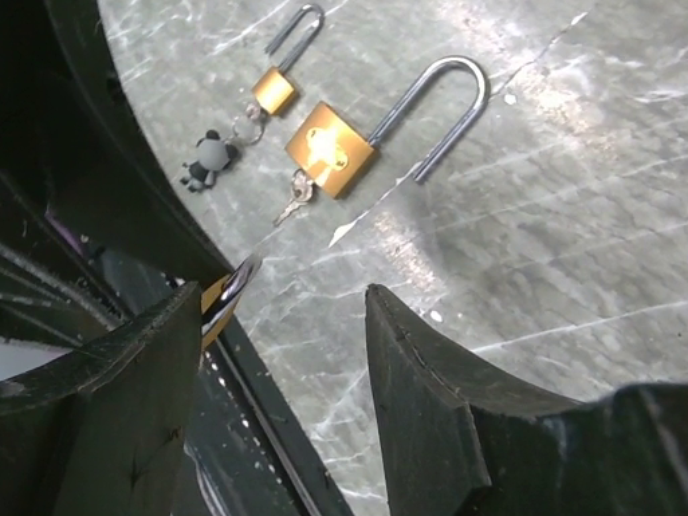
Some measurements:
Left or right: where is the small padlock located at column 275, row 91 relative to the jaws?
left
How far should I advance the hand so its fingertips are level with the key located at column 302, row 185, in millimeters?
193 millimeters
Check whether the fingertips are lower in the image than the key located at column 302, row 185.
yes
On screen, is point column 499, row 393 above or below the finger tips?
below
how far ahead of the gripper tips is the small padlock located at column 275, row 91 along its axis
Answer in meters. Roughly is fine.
0.25 meters
